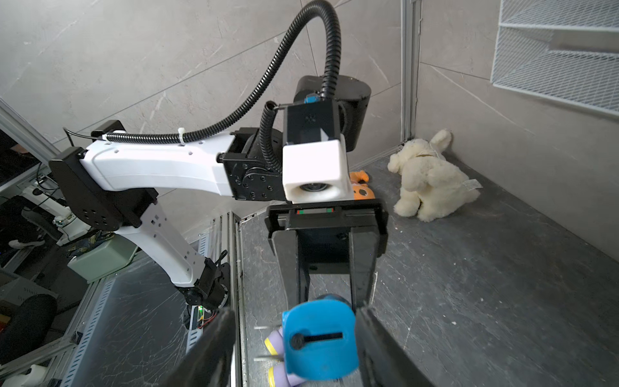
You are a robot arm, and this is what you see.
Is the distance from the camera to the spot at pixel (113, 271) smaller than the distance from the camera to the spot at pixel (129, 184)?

no

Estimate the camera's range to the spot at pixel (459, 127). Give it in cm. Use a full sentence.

The camera depth at the spot at pixel (459, 127) is 60.0cm.

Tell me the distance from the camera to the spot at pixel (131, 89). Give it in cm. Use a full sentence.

The spot at pixel (131, 89) is at a depth of 54.9cm.

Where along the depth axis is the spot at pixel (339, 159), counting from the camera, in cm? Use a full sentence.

The depth of the spot at pixel (339, 159) is 10.6cm.

